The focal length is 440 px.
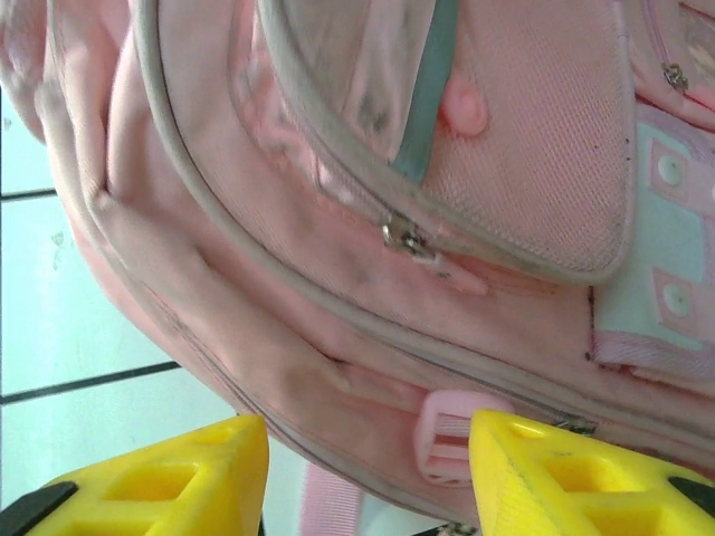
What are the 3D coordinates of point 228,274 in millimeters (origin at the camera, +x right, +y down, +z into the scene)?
(-37, 0, 126)

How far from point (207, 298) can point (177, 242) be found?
1.8 centimetres

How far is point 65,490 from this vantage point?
0.062 m

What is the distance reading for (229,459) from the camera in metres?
0.071

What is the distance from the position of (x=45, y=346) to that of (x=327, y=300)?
154 millimetres

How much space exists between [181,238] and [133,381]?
0.357 feet

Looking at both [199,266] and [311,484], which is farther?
[311,484]

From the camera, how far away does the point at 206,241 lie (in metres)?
0.124

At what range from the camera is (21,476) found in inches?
7.09

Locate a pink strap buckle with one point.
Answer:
(448, 442)

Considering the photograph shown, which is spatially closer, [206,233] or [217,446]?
[217,446]

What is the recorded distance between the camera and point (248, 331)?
0.126 metres

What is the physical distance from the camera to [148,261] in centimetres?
12.2

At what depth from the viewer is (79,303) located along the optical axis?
0.675 ft

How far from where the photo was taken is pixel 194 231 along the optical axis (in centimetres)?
12.3

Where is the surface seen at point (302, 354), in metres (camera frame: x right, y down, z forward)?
(-0.016, 0.024, 0.130)

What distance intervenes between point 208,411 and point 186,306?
0.304ft

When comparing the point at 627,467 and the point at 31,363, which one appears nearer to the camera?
the point at 627,467
